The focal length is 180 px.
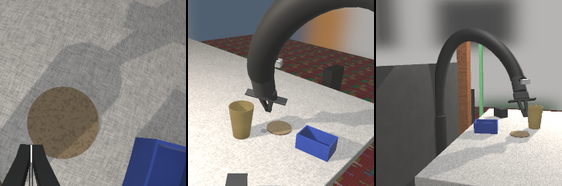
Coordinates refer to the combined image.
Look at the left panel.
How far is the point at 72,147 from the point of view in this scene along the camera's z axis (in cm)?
21.1

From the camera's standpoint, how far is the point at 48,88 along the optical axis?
220mm

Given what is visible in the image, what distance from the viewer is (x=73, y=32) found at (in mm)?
243

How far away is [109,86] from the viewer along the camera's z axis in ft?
0.792

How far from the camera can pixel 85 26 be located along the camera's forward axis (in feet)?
0.820

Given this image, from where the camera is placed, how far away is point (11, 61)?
21.3 centimetres

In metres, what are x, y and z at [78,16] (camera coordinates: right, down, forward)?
(-0.016, -0.110, 0.250)

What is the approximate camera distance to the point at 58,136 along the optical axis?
20.9 cm

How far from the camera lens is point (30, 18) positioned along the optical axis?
0.759ft

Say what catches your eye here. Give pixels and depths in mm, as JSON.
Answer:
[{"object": "tray", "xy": [166, 171], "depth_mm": 242}, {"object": "coaster", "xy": [63, 122], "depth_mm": 213}]
